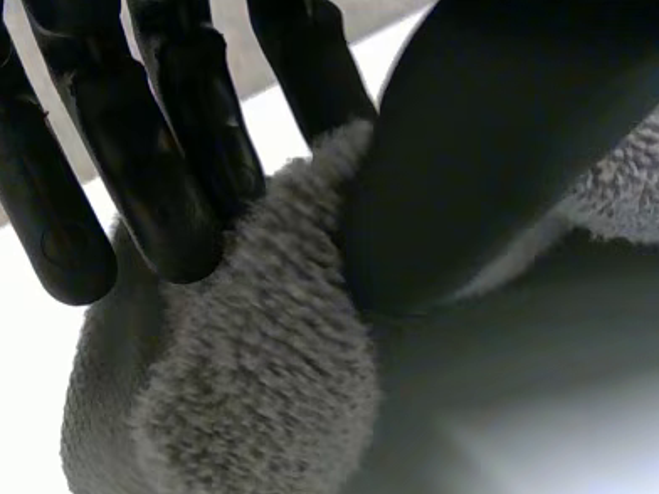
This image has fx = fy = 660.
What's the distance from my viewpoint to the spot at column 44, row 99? Seen from the camera, the spot at column 44, row 99 lies at a depth of 0.645 m.
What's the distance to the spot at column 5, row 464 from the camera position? Looking through the camera, the spot at column 5, row 464 is about 0.272 m away.
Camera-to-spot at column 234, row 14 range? From the look of it, the spot at column 234, row 14 is 0.697 m from the camera.
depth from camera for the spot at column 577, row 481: The spot at column 577, row 481 sits 0.164 m from the camera.
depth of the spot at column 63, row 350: Seen from the camera, the spot at column 63, row 350 lies at a depth of 0.350 m.
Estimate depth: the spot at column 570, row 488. From the viewpoint of this photo, the spot at column 570, row 488 is 0.163 m away.
